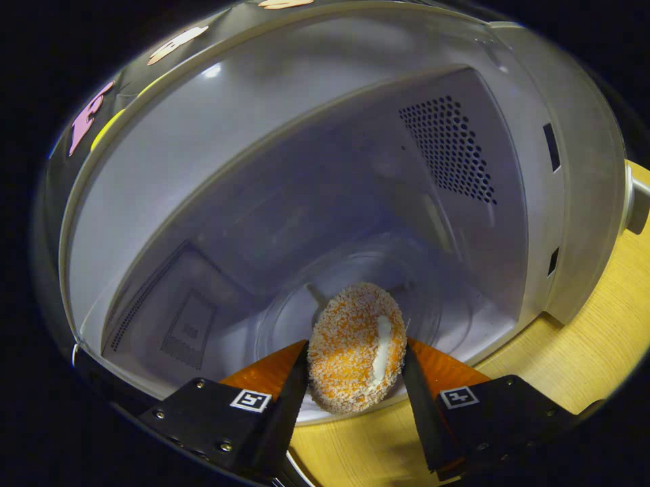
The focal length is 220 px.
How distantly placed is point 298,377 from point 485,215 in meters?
0.140

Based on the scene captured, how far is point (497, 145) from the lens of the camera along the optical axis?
0.055 metres

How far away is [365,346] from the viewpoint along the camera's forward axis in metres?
0.104

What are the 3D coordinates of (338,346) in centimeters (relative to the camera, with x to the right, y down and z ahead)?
(0.6, 6.5, 10.8)

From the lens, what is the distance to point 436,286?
6.78 inches

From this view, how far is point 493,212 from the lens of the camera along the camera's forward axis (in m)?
0.082

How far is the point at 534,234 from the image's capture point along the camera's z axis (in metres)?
0.064

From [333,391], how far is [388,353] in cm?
4.0

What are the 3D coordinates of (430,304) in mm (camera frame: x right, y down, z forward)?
(88, 60, 162)

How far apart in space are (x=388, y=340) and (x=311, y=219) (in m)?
0.204

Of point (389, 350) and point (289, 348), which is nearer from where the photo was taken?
point (389, 350)

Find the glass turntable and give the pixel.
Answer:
(287, 318)

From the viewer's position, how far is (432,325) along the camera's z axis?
147mm

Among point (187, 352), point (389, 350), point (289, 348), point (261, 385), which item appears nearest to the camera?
point (261, 385)

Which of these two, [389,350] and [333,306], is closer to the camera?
[389,350]

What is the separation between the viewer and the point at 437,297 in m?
0.163

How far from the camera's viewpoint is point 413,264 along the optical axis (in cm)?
20.3

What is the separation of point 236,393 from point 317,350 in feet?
0.196
